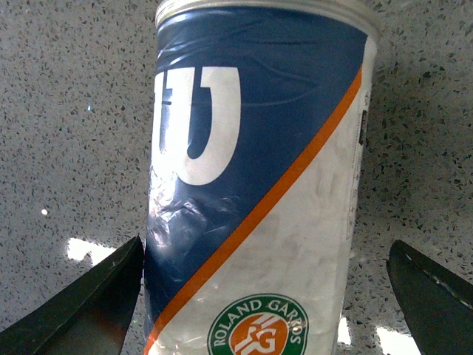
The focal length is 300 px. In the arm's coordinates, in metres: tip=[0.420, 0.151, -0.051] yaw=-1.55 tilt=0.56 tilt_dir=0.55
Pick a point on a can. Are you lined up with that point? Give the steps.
Can: at (259, 170)
Where the gripper would land: (259, 247)
Gap right in the picture ~ 0.005 m
Gap up in the picture ~ 0.027 m
Picture right, in the arm's axes = (cos(yaw), sin(yaw)) = (cos(-1.55), sin(-1.55)) = (0.021, -1.000)
Picture up, in the arm's axes = (-sin(yaw), cos(yaw)) = (1.000, 0.021)
Move = gap right * picture right + gap up * picture up = 0.005 * (0.021, -1.000) + 0.027 * (1.000, 0.021) = (0.027, -0.004) m
New position = tip + move = (0.420, 0.151) + (0.027, -0.004) = (0.447, 0.147) m
Length of the move = sqrt(0.027**2 + (-0.004)**2) = 0.027 m
Lined up (within 0.02 m)? 0.027 >= 0.02, so no
